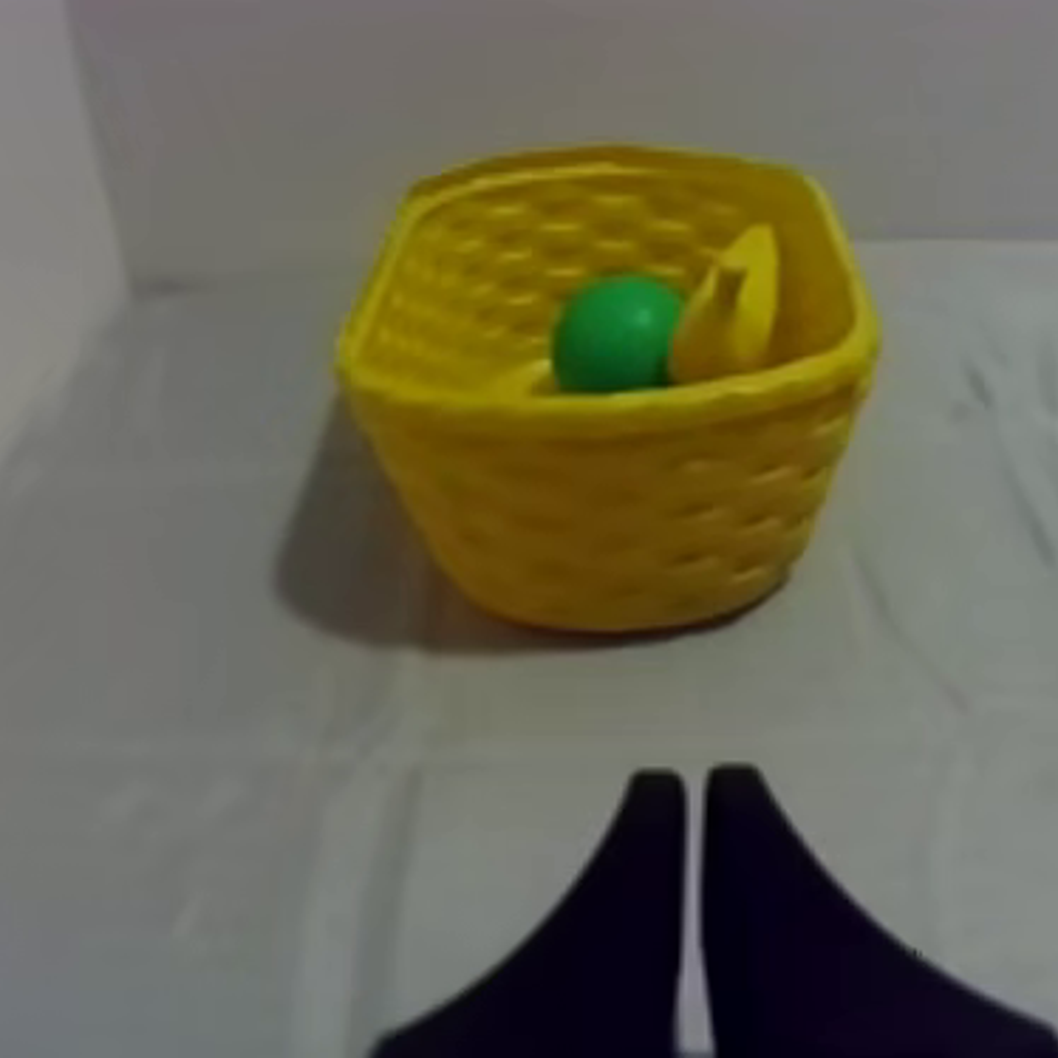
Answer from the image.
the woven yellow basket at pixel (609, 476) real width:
17.6 cm.
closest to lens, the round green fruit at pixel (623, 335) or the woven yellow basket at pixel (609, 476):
The woven yellow basket.
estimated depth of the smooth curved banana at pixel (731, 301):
44.5 cm.
